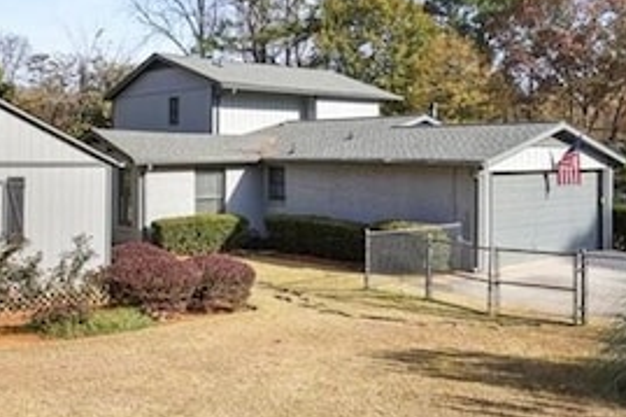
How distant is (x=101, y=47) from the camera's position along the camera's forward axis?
1366 inches

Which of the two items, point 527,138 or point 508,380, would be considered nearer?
point 508,380

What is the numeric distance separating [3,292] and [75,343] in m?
2.07

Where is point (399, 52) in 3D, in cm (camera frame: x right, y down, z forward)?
(408, -744, 3724)

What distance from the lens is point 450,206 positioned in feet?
61.0

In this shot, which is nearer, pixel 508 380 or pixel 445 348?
pixel 508 380

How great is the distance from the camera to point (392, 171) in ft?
65.3

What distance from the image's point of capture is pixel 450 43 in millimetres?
36736

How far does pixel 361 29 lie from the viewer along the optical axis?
37.5m

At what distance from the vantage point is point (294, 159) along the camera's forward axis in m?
21.9

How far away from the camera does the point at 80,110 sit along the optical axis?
98.7 ft

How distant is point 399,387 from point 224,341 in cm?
319

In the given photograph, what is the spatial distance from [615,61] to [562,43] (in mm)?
2519

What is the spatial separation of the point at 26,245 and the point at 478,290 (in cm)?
839

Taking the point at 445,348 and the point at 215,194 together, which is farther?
the point at 215,194

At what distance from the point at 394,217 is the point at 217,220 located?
4621mm

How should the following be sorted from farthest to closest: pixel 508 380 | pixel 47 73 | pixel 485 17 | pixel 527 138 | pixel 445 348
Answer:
pixel 485 17 → pixel 47 73 → pixel 527 138 → pixel 445 348 → pixel 508 380

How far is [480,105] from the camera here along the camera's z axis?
36.9 m

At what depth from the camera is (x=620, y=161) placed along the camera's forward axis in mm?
21022

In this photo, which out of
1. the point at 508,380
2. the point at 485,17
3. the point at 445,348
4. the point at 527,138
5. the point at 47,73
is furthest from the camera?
the point at 485,17

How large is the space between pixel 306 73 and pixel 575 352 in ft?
67.9

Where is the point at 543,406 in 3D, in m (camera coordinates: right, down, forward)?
(2.09, 1.77, 7.35)

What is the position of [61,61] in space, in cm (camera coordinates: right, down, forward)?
(-1080, -635, 3388)
